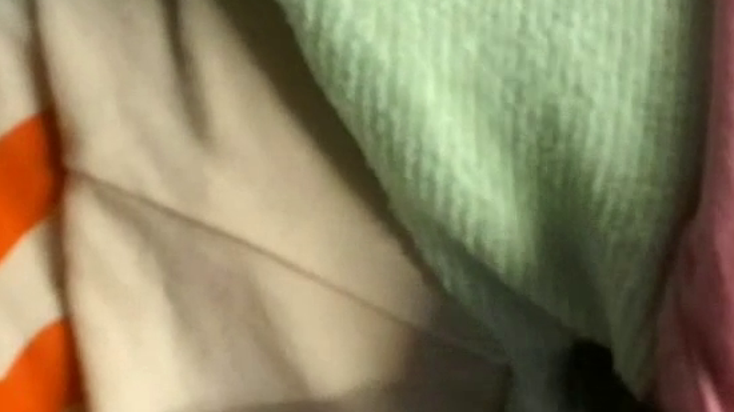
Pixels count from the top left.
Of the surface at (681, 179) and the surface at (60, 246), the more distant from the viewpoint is the surface at (60, 246).
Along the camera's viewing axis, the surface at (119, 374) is six inches out.
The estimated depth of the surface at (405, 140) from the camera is six inches.
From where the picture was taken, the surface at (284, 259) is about six inches away.
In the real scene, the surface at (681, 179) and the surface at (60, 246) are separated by four inches, point to point.
